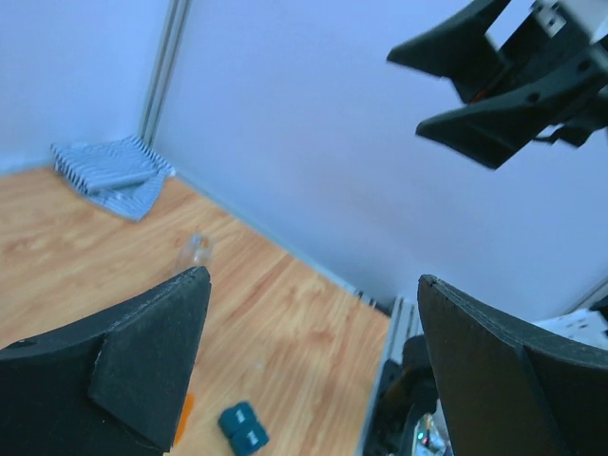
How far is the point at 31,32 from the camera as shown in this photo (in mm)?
560

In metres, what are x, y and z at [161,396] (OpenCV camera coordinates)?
(-0.042, 0.047, 0.105)

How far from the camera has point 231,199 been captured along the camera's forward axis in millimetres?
923

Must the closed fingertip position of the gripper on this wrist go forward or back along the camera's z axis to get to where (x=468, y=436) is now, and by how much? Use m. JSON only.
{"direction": "back", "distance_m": 0.054}

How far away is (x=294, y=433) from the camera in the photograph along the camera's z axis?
0.490 metres

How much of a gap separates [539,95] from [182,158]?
2.704ft

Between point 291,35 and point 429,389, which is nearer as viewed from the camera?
point 429,389

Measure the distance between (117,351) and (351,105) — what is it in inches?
28.63

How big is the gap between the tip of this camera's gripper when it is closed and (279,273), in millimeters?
597

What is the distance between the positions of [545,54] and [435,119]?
10.3 centimetres

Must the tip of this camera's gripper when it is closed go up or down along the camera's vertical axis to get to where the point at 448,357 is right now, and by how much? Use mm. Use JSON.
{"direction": "down", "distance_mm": 19}

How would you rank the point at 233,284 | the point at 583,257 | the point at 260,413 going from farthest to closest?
the point at 583,257
the point at 233,284
the point at 260,413

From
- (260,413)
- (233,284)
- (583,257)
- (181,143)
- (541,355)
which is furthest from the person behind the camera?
(181,143)

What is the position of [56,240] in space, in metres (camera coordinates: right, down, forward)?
(-0.385, 0.014, 0.558)

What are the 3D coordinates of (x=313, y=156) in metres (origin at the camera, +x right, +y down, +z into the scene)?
(0.009, -0.163, 0.809)

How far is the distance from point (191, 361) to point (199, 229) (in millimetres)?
629

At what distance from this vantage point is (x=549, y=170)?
668mm

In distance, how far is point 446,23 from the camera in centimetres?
32.6

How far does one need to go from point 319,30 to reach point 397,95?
0.195 m

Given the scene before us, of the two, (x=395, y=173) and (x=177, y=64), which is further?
(x=177, y=64)

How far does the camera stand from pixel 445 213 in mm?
760

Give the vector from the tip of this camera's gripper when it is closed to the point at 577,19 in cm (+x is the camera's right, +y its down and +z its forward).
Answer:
(19.9, -17.6, 12.3)

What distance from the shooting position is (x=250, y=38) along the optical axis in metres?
0.757

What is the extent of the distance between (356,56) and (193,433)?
0.671 metres

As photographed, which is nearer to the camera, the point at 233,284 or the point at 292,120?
the point at 233,284

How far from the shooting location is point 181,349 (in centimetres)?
12.0

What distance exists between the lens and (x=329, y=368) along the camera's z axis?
60.5 cm
